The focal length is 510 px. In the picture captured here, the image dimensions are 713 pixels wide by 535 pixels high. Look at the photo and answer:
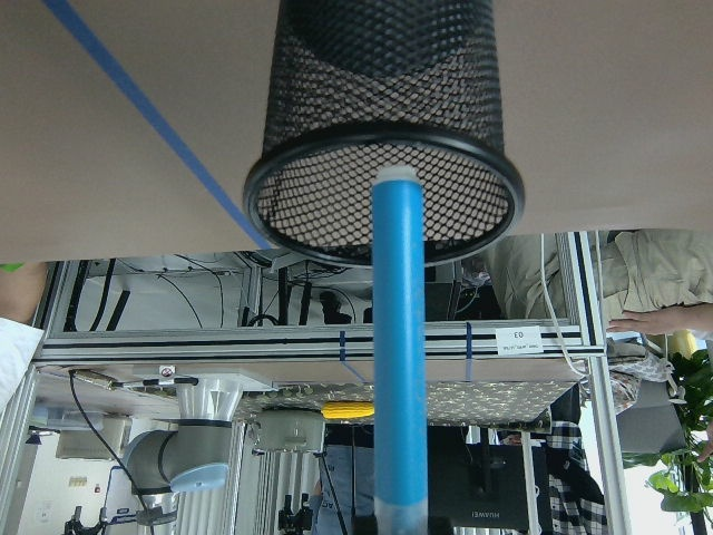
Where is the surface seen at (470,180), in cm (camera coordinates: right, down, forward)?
(4.1, -3.1, 18.5)

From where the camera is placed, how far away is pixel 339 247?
0.678 ft

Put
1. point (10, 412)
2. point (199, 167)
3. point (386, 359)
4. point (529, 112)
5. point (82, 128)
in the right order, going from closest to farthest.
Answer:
point (386, 359) → point (529, 112) → point (82, 128) → point (199, 167) → point (10, 412)

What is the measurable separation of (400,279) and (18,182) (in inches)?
12.88

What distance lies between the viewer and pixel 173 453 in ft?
3.771

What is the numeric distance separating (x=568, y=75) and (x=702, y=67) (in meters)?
0.059

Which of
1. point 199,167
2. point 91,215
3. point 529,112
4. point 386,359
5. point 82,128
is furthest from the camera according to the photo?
point 91,215

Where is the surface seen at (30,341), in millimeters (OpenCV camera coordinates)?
(-700, 163, 1101)

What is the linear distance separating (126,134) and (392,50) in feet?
0.663

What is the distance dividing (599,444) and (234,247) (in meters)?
0.780

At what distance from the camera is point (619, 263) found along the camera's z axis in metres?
1.260

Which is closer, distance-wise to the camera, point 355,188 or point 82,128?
point 355,188

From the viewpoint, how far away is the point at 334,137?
0.133 m

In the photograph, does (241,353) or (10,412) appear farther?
(10,412)

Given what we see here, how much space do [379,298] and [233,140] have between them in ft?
0.652

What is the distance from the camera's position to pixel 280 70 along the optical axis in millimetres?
166

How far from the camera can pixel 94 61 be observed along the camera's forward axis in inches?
9.46

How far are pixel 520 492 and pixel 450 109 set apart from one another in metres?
2.256

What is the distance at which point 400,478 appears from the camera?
0.131 m

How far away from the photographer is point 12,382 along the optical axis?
108.6cm

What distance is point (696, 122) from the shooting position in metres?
0.270

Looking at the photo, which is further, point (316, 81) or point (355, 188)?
point (355, 188)

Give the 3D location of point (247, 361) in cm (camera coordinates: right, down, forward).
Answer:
(-22.4, 19.7, 105.7)
